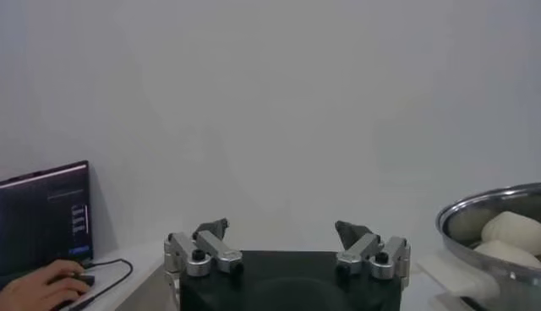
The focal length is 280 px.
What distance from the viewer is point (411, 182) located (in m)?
0.637

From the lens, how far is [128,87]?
0.717m

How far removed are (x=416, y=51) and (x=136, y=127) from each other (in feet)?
2.301

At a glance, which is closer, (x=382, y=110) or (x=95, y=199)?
(x=382, y=110)

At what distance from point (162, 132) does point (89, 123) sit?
21.0 centimetres

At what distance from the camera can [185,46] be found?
694 millimetres

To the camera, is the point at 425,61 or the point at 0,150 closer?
the point at 425,61

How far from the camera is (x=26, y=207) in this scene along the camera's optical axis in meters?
0.717

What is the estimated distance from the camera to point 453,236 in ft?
1.341

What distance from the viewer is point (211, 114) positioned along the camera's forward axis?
2.269 ft

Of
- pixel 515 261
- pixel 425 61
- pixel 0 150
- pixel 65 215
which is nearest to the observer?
pixel 515 261

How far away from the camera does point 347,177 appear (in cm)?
65.6

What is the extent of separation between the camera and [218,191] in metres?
0.695

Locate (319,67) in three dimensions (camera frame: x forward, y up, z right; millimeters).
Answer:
(654, 210, 111)

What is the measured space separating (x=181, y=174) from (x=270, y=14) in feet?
1.471

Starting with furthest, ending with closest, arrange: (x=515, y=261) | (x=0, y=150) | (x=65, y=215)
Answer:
(x=0, y=150)
(x=65, y=215)
(x=515, y=261)

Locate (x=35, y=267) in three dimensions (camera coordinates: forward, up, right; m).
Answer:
(0.678, -0.273, -0.581)

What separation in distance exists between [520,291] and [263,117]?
1.757 ft

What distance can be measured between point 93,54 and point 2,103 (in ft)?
1.000

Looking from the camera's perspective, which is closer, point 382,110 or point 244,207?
point 382,110

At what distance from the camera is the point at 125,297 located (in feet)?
1.486

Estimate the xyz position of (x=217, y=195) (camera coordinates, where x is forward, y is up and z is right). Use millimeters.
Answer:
(695, -97, -135)

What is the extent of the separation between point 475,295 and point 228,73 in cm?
61.7
